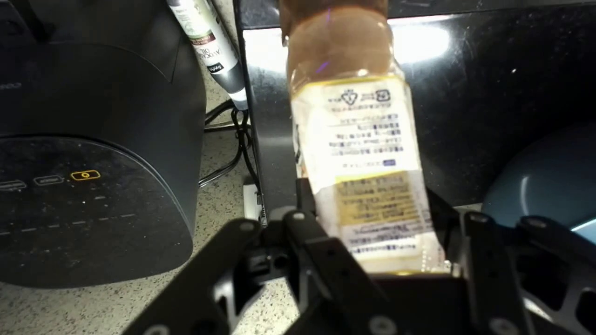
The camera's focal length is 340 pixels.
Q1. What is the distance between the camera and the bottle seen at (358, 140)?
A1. 13.9 cm

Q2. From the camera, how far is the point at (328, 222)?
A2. 13.5 cm

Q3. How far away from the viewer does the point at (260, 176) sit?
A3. 37.2 cm

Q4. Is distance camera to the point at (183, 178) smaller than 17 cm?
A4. No

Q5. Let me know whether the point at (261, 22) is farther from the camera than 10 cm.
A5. Yes

